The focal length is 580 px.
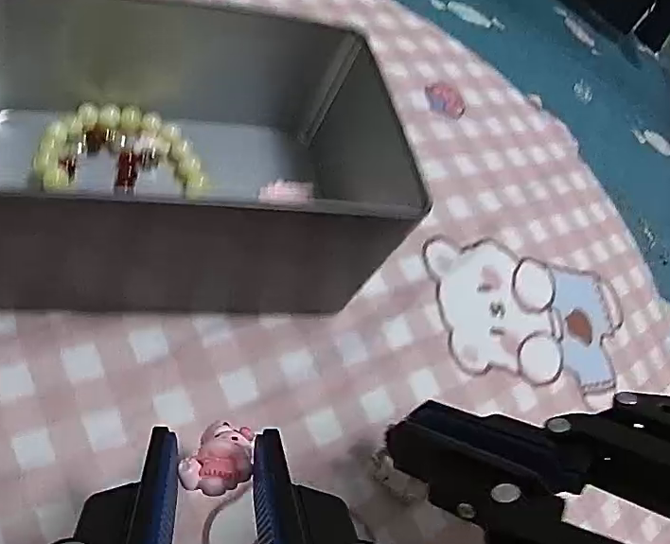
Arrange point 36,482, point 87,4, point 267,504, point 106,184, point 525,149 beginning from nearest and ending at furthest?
1. point 267,504
2. point 36,482
3. point 87,4
4. point 106,184
5. point 525,149

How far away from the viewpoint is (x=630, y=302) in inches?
12.58

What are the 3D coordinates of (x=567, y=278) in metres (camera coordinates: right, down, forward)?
(0.129, 0.002, 0.302)

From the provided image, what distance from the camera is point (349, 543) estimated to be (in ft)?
0.281

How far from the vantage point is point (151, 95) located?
8.92 inches

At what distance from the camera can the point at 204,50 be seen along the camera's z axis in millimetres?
212

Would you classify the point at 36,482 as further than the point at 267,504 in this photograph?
Yes

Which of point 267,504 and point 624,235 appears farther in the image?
point 624,235

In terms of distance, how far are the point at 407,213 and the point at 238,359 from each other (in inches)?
3.10

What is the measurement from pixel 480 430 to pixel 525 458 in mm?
18

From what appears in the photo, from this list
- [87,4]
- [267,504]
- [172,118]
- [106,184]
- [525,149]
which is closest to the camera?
[267,504]

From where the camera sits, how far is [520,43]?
42.48 inches

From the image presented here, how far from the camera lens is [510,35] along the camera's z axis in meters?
1.081

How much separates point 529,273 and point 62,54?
239mm

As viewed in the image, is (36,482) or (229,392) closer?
(36,482)

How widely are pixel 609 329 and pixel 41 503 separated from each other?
0.287 metres

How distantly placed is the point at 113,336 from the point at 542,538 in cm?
14.7

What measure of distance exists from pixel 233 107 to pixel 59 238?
0.396 ft

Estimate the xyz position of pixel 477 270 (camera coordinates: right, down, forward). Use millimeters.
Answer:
(69, -1, 274)

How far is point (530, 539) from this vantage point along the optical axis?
4.56 inches

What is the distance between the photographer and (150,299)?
0.187 meters

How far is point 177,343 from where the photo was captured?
195 mm

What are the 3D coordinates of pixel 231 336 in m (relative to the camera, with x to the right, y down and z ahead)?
(-0.037, 0.023, 0.205)
